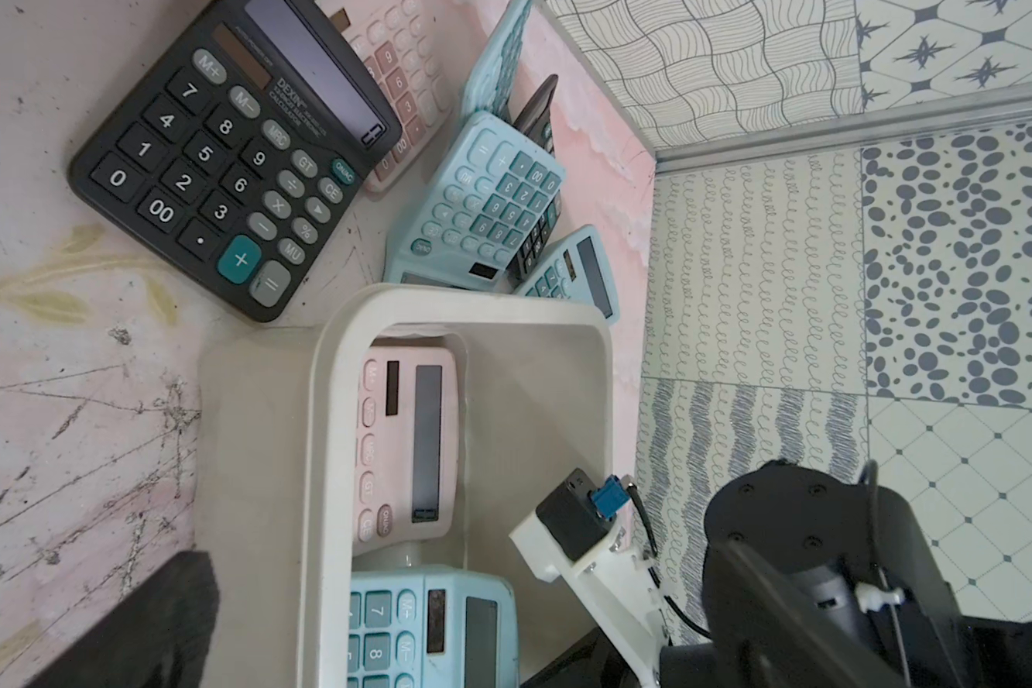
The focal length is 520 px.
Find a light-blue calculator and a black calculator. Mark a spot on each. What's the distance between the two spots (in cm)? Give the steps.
Light-blue calculator: at (457, 239), depth ~ 38.4 cm
Black calculator: at (224, 164), depth ~ 26.7 cm
Offset across the image ~ 12.1 cm
Depth offset = 38.4 - 26.7 = 11.7 cm
Distance = sqrt(offset across the image**2 + depth offset**2) = sqrt(12.1**2 + 11.7**2) = 16.8 cm
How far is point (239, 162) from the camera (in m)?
0.272
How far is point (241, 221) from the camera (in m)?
0.276
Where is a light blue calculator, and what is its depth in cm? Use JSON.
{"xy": [431, 641], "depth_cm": 30.0}
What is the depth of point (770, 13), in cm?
56.7
